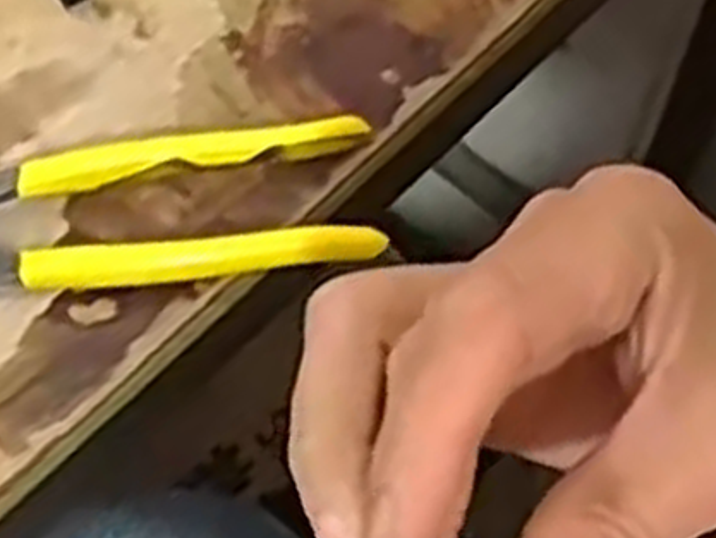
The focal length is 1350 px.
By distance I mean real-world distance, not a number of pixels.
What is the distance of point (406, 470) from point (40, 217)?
0.799ft

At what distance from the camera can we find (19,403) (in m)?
0.389

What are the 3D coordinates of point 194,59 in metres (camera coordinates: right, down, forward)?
(-0.055, -0.070, 0.449)

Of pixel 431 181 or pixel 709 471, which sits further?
pixel 431 181

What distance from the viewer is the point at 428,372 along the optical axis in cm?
21.2

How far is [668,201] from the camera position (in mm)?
247

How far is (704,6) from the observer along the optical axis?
828 millimetres

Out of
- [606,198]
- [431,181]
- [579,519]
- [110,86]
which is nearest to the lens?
[579,519]

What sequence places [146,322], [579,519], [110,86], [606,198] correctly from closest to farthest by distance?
1. [579,519]
2. [606,198]
3. [146,322]
4. [110,86]

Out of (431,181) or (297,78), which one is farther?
(431,181)

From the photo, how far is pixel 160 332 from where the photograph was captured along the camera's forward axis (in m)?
0.404

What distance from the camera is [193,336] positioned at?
410 mm

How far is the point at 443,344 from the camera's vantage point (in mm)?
214

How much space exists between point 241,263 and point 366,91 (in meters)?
0.079

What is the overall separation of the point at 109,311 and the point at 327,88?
0.107m

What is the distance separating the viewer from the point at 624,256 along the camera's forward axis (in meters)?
0.236

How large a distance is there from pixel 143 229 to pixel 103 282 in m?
0.023

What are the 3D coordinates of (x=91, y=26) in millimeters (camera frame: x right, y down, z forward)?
(-91, -83, 456)

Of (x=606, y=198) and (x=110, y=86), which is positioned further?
(x=110, y=86)

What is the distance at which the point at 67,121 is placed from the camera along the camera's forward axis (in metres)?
0.436

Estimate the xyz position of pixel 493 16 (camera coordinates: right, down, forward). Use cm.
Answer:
(4.6, -8.6, 46.1)

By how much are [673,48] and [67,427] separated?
1.941ft
